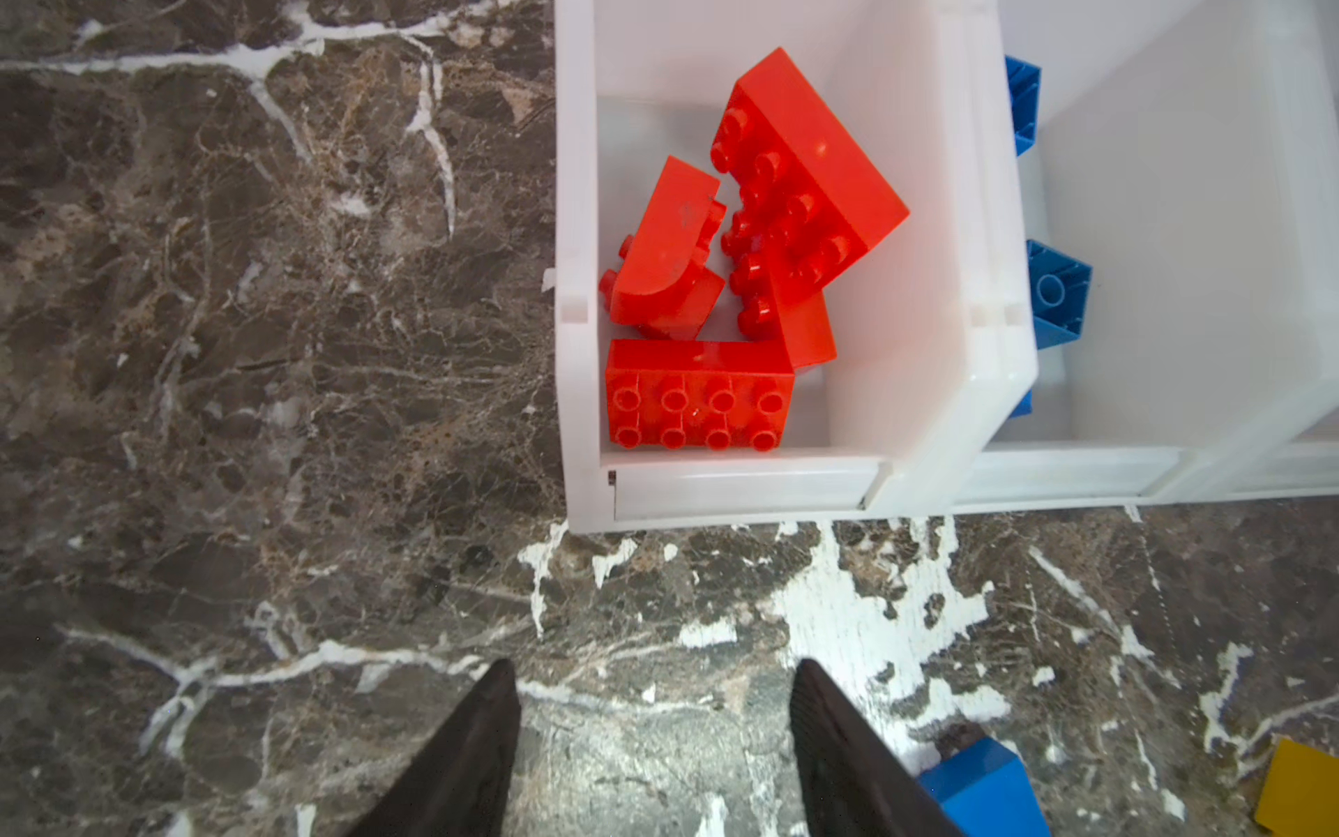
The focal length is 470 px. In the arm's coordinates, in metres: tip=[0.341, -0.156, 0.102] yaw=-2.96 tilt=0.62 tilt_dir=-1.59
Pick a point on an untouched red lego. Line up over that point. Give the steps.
Untouched red lego: at (783, 312)
Spot straight below the gripper: (615, 589)
Offset right in the image ~ 0.058 m
Offset up in the image ~ 0.096 m
Image right, in the arm's axes = (cos(yaw), sin(yaw)) = (cos(-2.96), sin(-2.96)) = (-0.984, -0.181)
Image up, in the arm's axes = (-sin(yaw), cos(yaw)) = (0.181, -0.984)
Move = offset right * image right + offset up * image up = 0.058 * (-0.984, -0.181) + 0.096 * (0.181, -0.984) = (-0.040, -0.105) m
Target = tip + move = (0.341, -0.156) + (-0.040, -0.105) = (0.301, -0.261) m
Distance to move = sqrt((-0.040)**2 + (-0.105)**2) = 0.112 m
Lined up to begin with (within 0.02 m)? 0.112 >= 0.02, so no
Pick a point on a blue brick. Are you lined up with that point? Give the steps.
Blue brick: at (978, 786)
Spot straight below the gripper: (615, 589)
Offset right in the image ~ 0.140 m
Offset up in the image ~ -0.072 m
Image right, in the arm's axes = (cos(yaw), sin(yaw)) = (cos(-2.96), sin(-2.96)) = (-0.984, -0.181)
Image up, in the arm's axes = (-sin(yaw), cos(yaw)) = (0.181, -0.984)
Move = offset right * image right + offset up * image up = 0.140 * (-0.984, -0.181) + (-0.072) * (0.181, -0.984) = (-0.151, 0.046) m
Target = tip + move = (0.341, -0.156) + (-0.151, 0.046) = (0.190, -0.110) m
Distance to move = sqrt((-0.151)**2 + 0.046**2) = 0.158 m
Lined up (within 0.02 m)? 0.158 >= 0.02, so no
